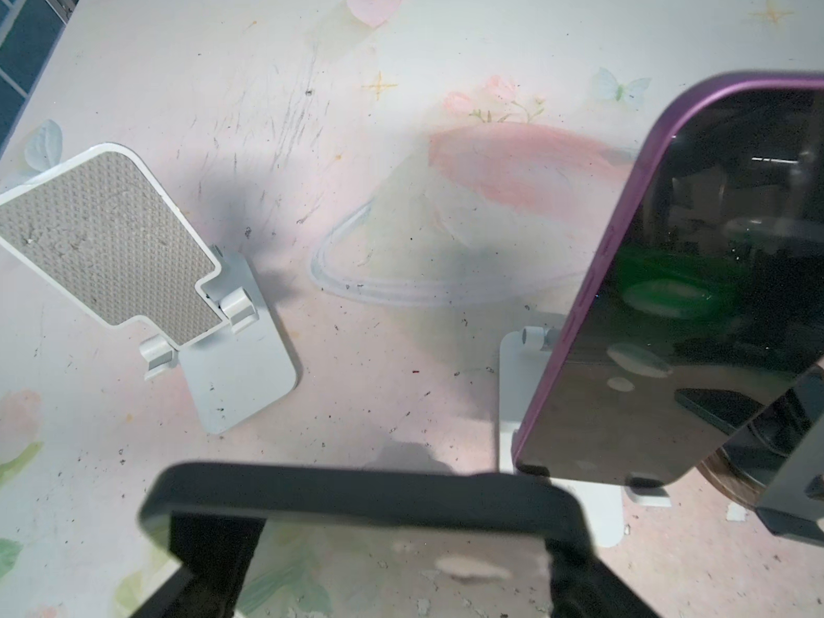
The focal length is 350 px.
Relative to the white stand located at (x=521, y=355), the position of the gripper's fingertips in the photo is lower.
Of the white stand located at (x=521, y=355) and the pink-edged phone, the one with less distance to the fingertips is the pink-edged phone.
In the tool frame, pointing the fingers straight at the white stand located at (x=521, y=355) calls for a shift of 8.3 cm to the right and 2.8 cm down.
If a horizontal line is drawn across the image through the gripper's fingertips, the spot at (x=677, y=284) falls above it.
